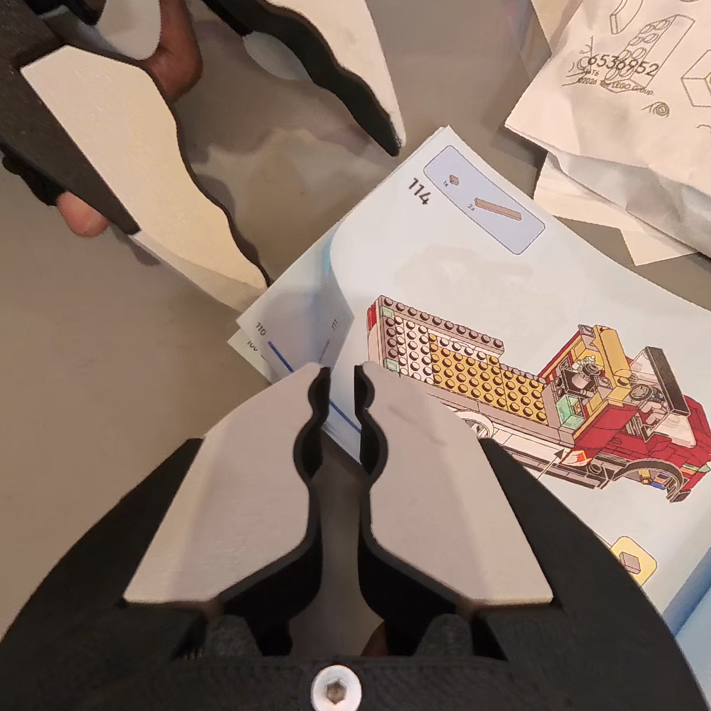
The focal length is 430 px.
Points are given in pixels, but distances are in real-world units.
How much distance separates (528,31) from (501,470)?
0.223 metres

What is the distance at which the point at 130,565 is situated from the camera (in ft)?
0.212

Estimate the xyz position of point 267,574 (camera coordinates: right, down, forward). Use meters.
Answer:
(-0.014, 0.034, 0.064)

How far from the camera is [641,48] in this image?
16.8 cm

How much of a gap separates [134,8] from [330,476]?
0.159 metres

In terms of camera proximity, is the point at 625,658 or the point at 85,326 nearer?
the point at 625,658

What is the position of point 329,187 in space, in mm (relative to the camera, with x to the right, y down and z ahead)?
(-12, -73, 198)

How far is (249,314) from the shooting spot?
16.5cm

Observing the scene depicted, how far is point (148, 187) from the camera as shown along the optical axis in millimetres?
123

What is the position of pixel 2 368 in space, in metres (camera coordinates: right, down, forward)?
(-0.149, 0.006, 0.177)

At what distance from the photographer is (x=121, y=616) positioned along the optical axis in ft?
0.188

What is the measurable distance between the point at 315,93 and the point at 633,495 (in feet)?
0.710

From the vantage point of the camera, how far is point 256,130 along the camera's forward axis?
0.680 feet

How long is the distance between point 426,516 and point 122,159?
11.8 centimetres

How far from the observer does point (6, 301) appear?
0.610ft

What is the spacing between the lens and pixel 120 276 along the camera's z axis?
0.188m

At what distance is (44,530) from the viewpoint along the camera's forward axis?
0.519ft

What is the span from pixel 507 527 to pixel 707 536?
0.404 ft

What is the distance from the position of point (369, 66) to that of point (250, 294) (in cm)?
8.7
